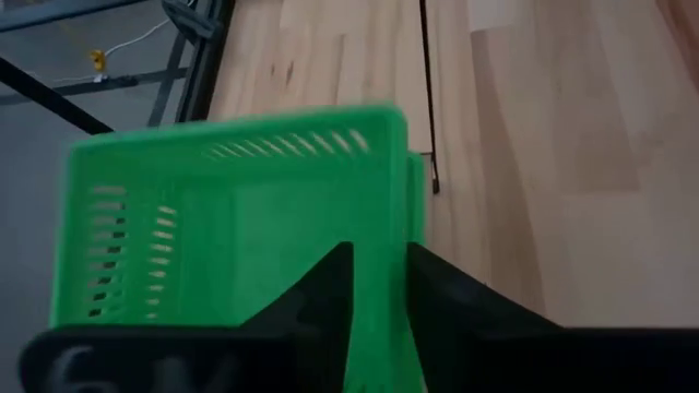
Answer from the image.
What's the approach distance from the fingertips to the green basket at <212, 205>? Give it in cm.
6.4 cm.
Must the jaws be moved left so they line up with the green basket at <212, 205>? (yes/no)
Yes.
